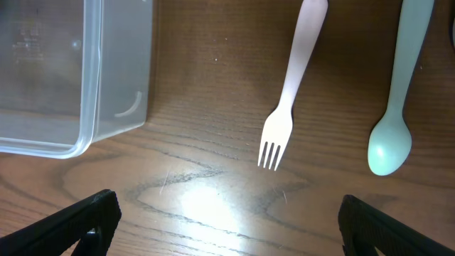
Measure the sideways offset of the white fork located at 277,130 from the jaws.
Estimate: 1.9 in to the right.

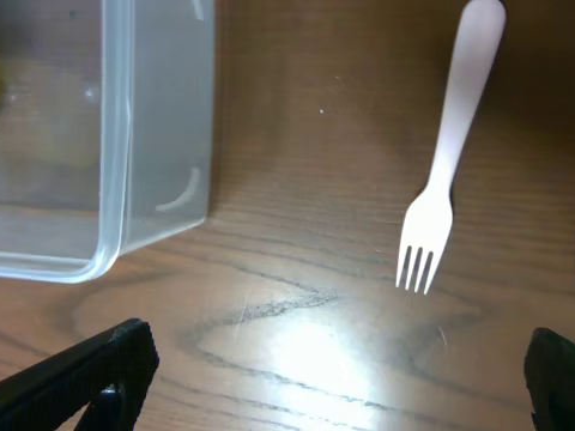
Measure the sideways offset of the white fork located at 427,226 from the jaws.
Estimate: 2.0 in to the right.

